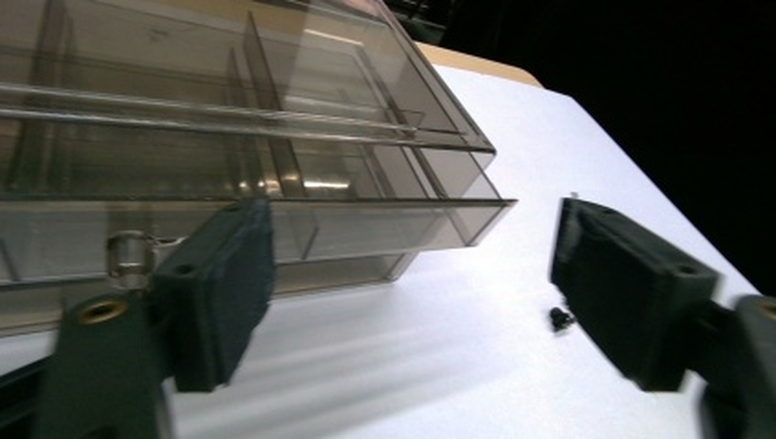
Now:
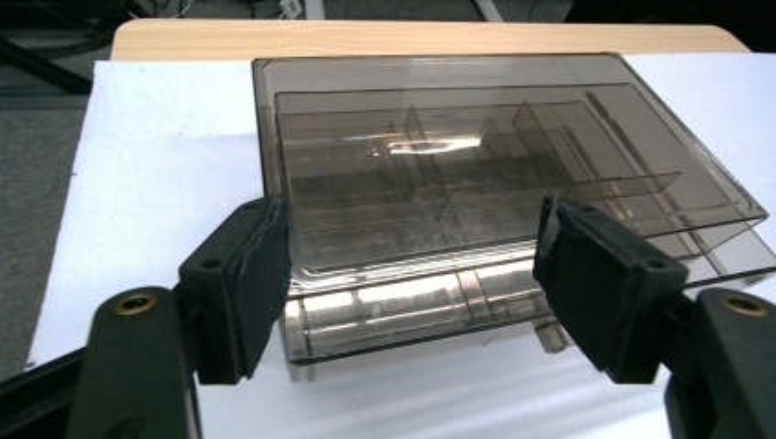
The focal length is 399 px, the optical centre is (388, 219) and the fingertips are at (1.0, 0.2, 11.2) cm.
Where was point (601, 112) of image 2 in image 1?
[368, 66]
